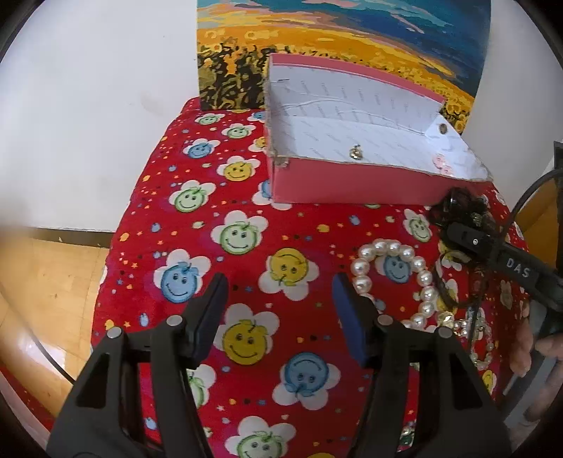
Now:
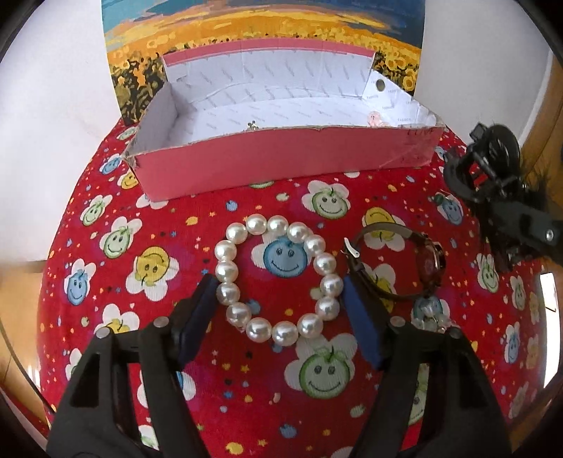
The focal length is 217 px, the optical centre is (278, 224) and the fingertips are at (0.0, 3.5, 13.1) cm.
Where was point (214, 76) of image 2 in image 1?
[313, 87]
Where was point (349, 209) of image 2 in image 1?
[431, 236]
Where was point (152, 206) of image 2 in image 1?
[275, 206]
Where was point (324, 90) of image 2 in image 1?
[398, 122]
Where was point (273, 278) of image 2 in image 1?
[390, 283]
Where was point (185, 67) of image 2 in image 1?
[289, 71]
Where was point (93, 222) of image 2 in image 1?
[193, 210]
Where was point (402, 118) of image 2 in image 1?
[457, 163]
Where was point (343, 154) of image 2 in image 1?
[427, 193]
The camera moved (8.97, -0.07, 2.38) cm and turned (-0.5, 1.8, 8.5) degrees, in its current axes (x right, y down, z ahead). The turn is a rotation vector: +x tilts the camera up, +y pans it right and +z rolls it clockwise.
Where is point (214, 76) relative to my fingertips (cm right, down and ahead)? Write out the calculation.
Same point in image 1: (313, 87)
Lens distortion: too large to triangulate
Depth by eye ≈ 21.2 cm
Right of the camera ≈ -7.8 cm
Down from the camera ≈ -18.3 cm
Offset = (right, down, depth) − fingertips = (-7.8, -18.3, 21.2) − (0.0, 3.5, 13.1) = (-7.8, -21.8, 8.1) cm
Between the fingers? no
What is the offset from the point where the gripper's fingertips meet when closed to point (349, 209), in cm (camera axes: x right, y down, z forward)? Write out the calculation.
Same point in image 1: (431, 236)
Lens distortion: too large to triangulate
Depth by eye ≈ 15.1 cm
Right of the camera ≈ 5.2 cm
Down from the camera ≈ -1.1 cm
Offset = (right, down, depth) − fingertips = (5.2, -1.1, 15.1) − (0.0, 3.5, 13.1) = (5.2, -4.6, 2.0) cm
Between the fingers? no
